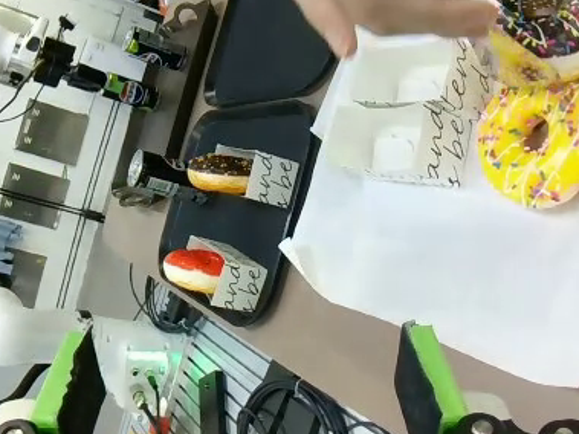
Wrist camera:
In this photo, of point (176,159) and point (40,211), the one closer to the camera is point (176,159).
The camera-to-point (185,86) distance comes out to 91.4 cm.
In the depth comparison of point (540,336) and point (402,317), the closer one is point (540,336).
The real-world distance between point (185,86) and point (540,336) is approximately 74.8 cm.
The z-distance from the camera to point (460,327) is 36.4 cm.
